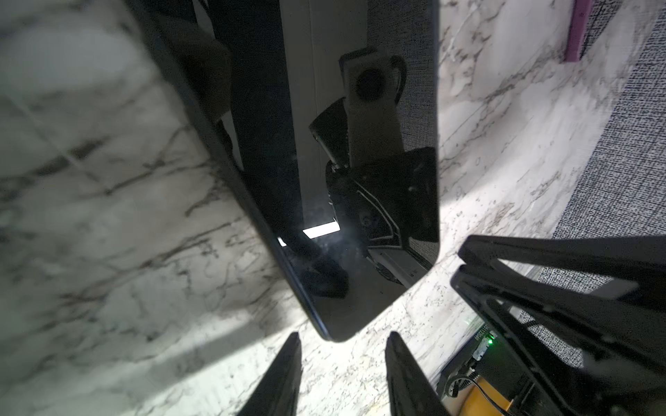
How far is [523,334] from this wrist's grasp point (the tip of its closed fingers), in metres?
0.080

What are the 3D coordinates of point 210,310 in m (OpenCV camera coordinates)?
(-0.044, 0.030, 0.077)

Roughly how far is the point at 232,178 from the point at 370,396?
0.685ft

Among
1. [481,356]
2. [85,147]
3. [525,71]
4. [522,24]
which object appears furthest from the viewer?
[481,356]

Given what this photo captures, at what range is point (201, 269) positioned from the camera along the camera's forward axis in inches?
2.77

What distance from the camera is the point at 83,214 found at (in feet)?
0.166

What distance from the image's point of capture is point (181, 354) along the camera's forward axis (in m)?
0.077

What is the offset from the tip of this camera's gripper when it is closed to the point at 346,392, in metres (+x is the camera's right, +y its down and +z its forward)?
(0.004, 0.067, 0.069)

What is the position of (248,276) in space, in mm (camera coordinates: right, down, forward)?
(-32, 21, 81)

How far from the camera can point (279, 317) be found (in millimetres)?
97

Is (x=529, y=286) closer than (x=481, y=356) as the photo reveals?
Yes

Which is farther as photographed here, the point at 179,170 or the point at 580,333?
the point at 580,333

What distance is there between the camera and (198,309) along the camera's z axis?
0.074 m

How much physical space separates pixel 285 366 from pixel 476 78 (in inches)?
5.69

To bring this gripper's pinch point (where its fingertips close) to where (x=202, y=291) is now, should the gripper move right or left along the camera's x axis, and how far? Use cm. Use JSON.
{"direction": "left", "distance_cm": 4.3}

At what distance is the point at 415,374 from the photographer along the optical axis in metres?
0.070

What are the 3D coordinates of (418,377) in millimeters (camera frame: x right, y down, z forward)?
(23, 45, 68)

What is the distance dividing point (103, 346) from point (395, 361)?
83 mm

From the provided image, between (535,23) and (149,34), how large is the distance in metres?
0.180

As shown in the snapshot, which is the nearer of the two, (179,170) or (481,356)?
(179,170)

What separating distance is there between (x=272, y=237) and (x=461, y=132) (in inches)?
4.43

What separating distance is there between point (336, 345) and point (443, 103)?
0.430ft

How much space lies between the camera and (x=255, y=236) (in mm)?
77

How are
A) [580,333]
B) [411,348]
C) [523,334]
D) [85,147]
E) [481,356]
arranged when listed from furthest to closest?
[481,356]
[411,348]
[523,334]
[580,333]
[85,147]

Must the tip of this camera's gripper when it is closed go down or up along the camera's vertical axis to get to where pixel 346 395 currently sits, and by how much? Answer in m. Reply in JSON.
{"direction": "down", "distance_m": 0.070}

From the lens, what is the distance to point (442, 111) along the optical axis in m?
0.110

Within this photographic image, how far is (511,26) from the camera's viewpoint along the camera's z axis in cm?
11.7
